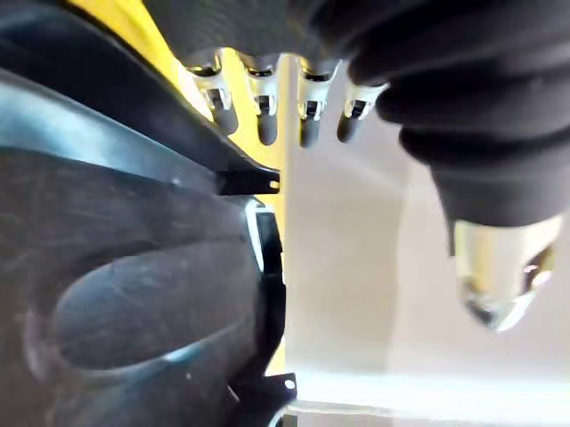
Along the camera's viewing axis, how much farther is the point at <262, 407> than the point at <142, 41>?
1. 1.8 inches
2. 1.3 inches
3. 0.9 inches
3. 0.9 inches

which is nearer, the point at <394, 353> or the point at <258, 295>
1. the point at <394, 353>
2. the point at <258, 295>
2. the point at <258, 295>

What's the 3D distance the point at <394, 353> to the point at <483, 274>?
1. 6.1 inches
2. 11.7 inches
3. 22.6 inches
3. 22.6 inches

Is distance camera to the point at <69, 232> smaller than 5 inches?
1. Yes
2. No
1. Yes

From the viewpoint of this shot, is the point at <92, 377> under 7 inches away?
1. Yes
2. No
1. Yes

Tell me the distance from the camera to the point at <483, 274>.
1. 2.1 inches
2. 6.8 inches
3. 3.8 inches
2. 6.8 inches

